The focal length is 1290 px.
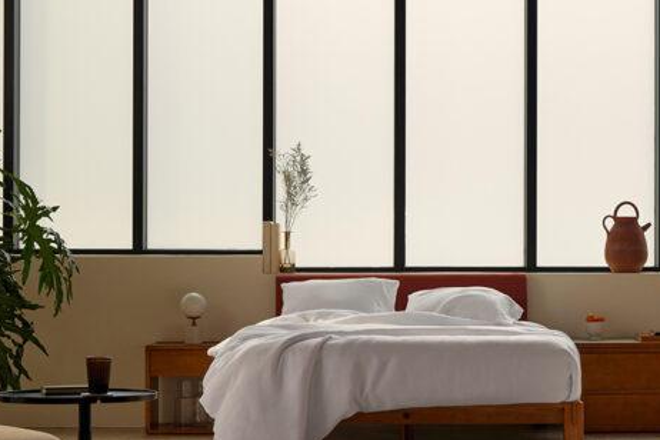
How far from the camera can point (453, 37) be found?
7.75 m

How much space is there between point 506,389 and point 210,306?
2527mm

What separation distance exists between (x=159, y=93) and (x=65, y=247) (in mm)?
1492

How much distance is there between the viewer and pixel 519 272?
24.8ft

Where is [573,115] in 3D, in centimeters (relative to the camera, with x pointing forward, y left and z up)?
(765, -146, 63)

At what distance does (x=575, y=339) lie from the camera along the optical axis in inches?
288

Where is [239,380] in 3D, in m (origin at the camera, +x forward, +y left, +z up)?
(5.54, 0.39, -0.69)

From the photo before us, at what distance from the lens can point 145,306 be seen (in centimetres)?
748

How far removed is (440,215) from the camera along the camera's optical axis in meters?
7.69

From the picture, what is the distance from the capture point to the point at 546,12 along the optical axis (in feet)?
25.2

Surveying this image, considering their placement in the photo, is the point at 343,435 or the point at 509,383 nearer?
the point at 509,383

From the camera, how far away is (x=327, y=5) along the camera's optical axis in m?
7.73

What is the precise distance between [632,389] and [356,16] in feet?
8.97

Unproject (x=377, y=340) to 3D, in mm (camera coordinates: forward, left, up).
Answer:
(5566, -207, -523)

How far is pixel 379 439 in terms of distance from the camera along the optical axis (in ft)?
22.0

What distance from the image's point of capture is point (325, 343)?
5.58 m

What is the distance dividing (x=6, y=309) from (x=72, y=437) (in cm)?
111

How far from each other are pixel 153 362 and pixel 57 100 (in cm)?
176

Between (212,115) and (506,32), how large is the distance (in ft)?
6.02

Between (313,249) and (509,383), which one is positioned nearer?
(509,383)
